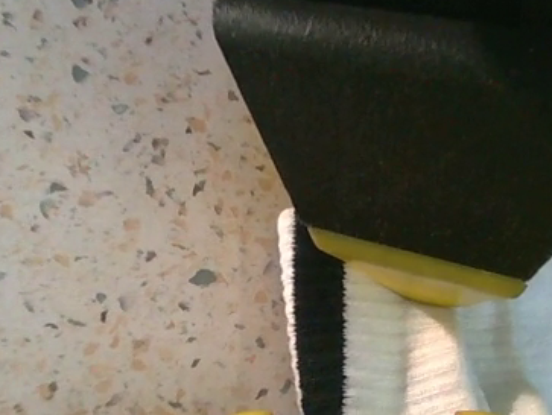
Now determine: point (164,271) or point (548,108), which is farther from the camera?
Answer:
point (164,271)
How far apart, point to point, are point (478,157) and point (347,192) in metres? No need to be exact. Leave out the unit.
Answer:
0.02
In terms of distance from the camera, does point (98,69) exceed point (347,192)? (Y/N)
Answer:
Y
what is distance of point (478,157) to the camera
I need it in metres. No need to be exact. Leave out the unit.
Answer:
0.07
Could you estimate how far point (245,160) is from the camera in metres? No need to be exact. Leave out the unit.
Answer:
0.13
